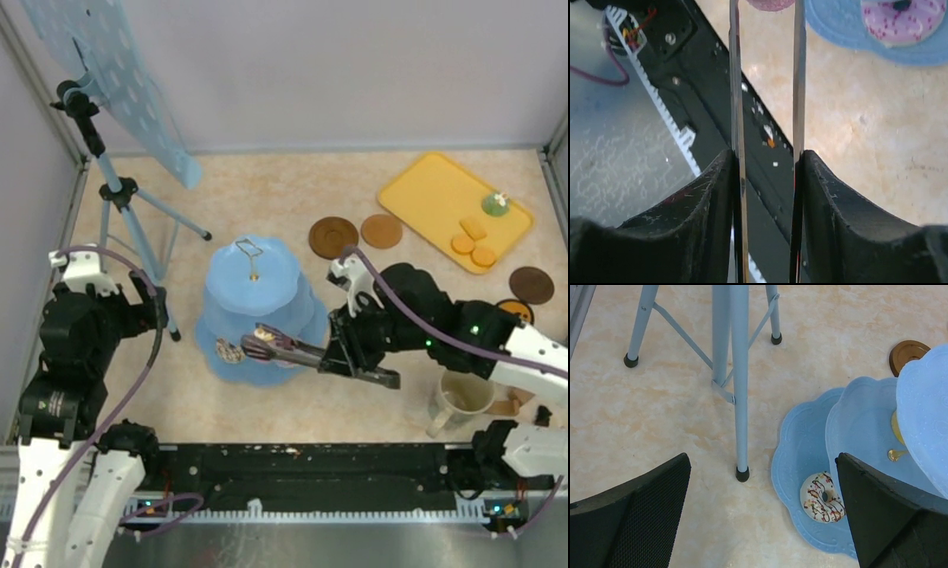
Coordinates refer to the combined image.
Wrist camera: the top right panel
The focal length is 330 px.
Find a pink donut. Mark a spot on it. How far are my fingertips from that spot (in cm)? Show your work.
Where the fingertips would meet: pixel (770, 156), depth ≈ 14.9 cm
Pink donut: pixel (903, 17), depth ≈ 26.2 cm
Forward = object depth - fingertip depth = 26.2 - 14.9 = 11.3 cm
Right of the fingertips ≈ 10.3 cm
Down from the fingertips ≈ -9.5 cm
Total distance = √(forward² + right² + down²) = √(11.3² + 10.3² + (-9.5)²) = 18.0 cm
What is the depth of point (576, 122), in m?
0.522
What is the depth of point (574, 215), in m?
0.528
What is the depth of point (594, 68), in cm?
49.8
